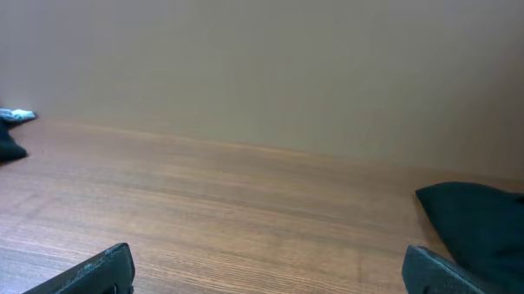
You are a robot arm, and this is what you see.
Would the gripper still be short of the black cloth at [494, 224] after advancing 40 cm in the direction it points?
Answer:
no
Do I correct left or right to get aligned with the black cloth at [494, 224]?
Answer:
right
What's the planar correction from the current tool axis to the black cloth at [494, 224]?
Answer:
right 26.9 cm, down 14.8 cm
